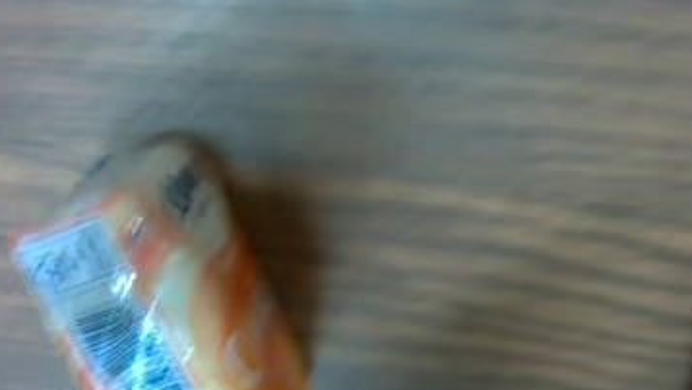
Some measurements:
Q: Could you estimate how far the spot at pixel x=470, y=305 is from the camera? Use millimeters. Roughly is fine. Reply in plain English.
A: The spot at pixel x=470, y=305 has a depth from the camera of 171 millimeters.
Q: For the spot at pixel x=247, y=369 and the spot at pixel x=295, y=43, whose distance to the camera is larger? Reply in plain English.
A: Of the spot at pixel x=247, y=369 and the spot at pixel x=295, y=43, the more distant from the viewpoint is the spot at pixel x=295, y=43.
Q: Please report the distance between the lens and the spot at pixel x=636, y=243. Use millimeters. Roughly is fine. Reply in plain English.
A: The spot at pixel x=636, y=243 is at a depth of 170 millimeters.
